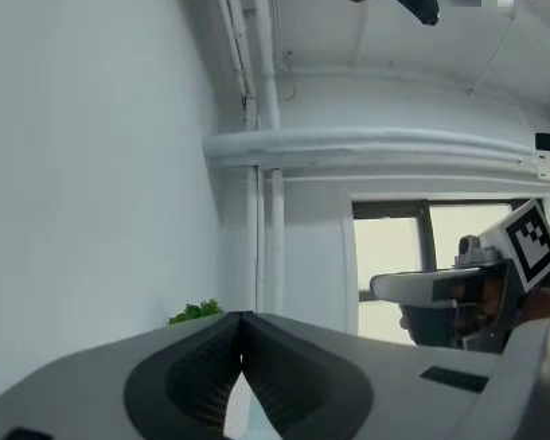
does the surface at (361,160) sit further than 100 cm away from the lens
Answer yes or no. yes
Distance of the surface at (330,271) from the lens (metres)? Estimated at 1.630 m.
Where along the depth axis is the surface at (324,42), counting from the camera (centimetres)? Roughly 172.1 cm.
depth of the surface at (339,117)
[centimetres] That's 176.7 cm.
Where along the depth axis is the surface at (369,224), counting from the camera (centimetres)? I'd estimate 200.4 cm.
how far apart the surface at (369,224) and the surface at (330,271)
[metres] Around 0.723 m.
